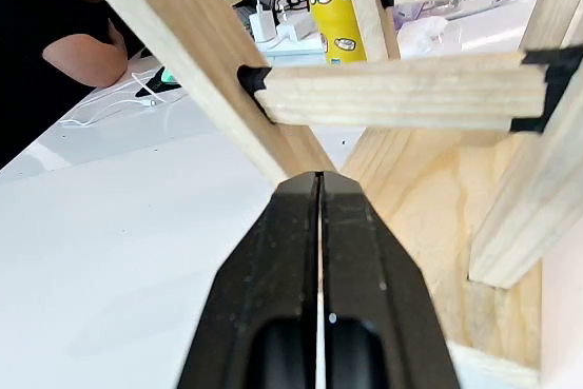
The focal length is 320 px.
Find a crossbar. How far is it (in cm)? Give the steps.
Location: (404, 91)
Edge pixels: (260, 108), (566, 88)
Apparent span = √((566 − 260)² + (108 − 88)²) = 307 px
Actual span ≈ 9.6 cm
Distance from the camera = focal length × actual span / apparent span = 320 × 9.6 / 307 = 10.0 cm
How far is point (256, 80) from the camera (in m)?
0.118
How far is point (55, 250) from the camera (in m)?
0.294
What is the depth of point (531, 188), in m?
0.099
